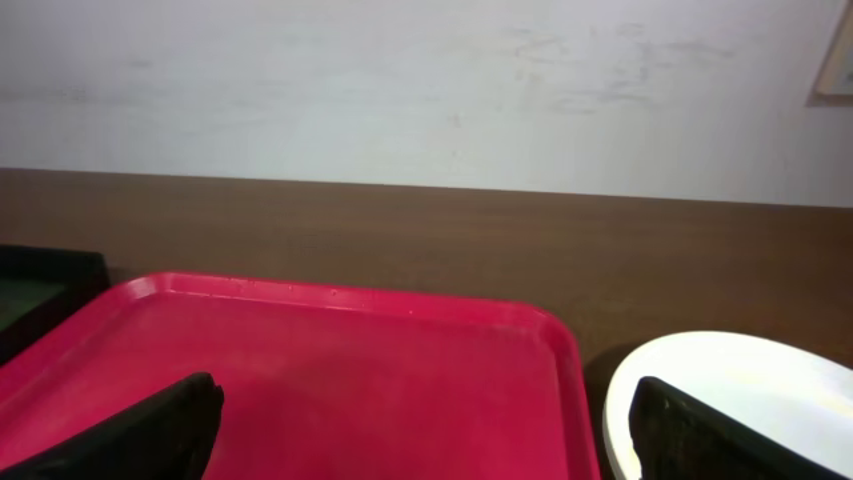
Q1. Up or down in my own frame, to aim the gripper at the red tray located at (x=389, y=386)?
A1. Down.

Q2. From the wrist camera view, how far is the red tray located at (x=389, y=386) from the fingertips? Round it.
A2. 23 cm.

